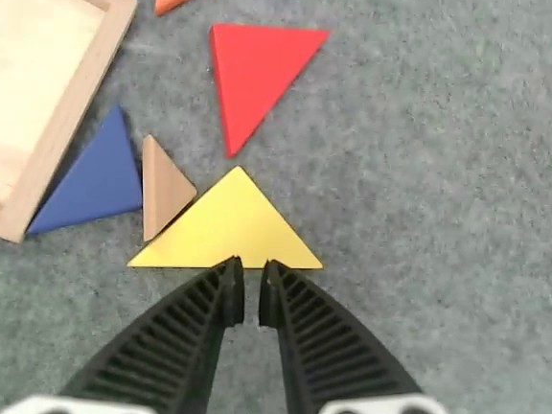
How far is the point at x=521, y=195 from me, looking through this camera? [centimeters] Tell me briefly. Roughly 30.4cm from the viewpoint.
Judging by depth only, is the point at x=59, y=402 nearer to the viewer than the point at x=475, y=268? Yes.
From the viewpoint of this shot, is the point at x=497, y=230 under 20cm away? No.
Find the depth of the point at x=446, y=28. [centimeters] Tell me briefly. 29.1cm.
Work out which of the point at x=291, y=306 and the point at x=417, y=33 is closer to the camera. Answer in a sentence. It's the point at x=291, y=306.
